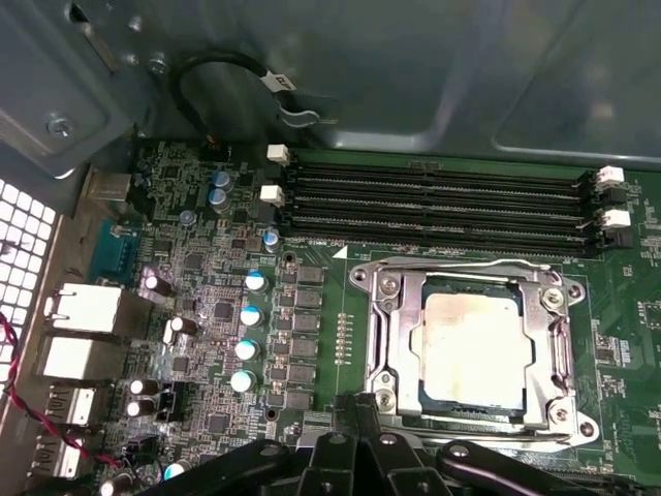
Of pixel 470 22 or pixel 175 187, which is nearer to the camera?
pixel 470 22

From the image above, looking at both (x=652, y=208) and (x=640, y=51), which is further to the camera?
(x=652, y=208)

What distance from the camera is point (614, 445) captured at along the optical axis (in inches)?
6.36

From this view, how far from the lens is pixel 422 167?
7.75 inches

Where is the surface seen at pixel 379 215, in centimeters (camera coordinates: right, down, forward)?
(2.3, -1.8, 18.9)

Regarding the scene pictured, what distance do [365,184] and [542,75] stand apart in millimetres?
83

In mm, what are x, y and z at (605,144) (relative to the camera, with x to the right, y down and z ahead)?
(125, -50, 184)

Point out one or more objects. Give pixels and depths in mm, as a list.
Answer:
- cpu (474, 342): 167 mm
- motherboard (311, 311): 179 mm

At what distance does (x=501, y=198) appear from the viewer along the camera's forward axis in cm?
19.0

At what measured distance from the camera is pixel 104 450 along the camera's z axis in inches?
6.44

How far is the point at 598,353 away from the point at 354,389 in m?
0.105

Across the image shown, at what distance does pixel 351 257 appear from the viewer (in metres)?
0.186

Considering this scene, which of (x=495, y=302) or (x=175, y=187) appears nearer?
(x=495, y=302)

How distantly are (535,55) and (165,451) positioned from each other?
203 mm

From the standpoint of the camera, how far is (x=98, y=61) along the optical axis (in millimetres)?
127

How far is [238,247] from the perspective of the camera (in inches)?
7.42

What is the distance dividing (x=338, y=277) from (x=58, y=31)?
0.423ft

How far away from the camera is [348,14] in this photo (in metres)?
0.133
